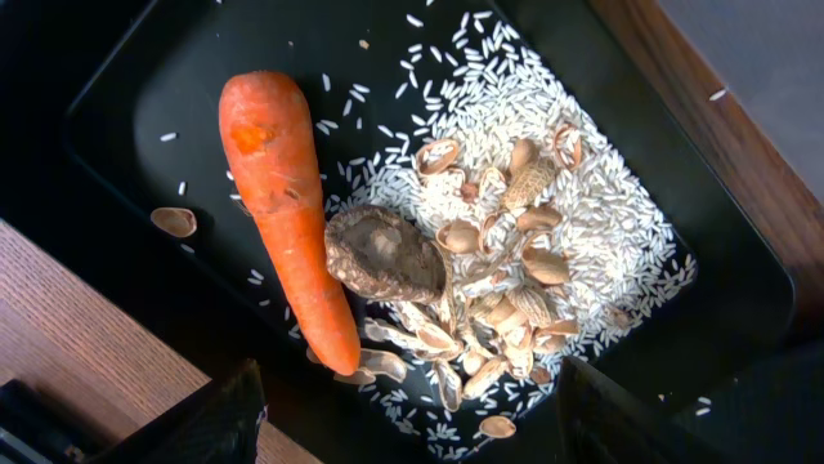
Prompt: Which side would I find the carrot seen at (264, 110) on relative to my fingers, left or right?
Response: left

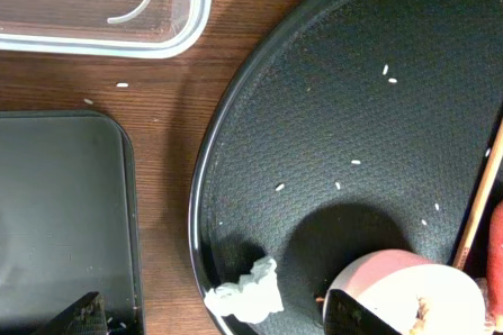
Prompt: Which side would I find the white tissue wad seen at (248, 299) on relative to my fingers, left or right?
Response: right

